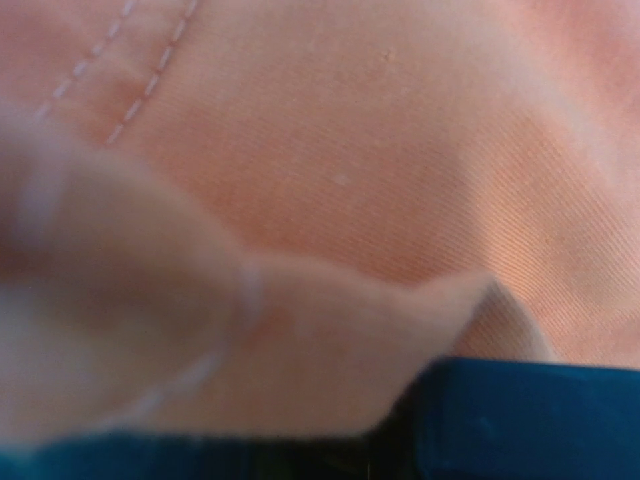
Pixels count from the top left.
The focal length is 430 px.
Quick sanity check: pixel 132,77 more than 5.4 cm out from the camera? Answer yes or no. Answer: yes
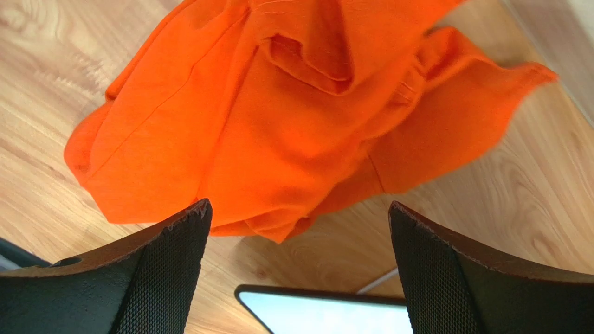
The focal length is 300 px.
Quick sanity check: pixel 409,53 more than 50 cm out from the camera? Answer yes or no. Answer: no
